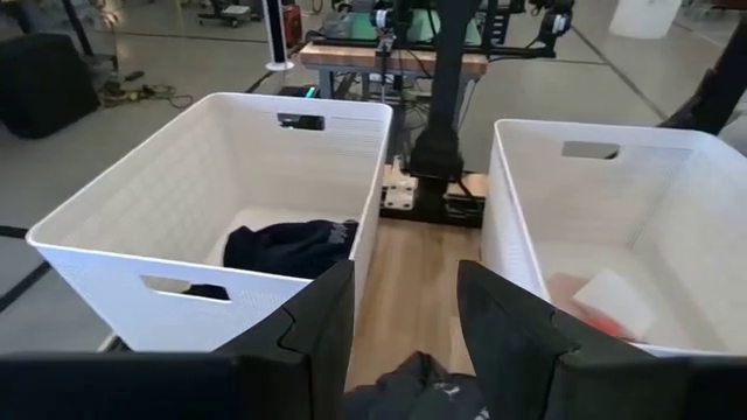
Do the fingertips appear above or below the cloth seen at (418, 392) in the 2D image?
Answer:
Above.
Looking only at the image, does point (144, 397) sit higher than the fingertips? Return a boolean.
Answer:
False.
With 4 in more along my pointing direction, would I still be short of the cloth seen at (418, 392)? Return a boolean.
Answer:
True
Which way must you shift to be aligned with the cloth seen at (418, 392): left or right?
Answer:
Right.
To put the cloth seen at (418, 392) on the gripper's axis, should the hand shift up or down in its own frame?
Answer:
Down.
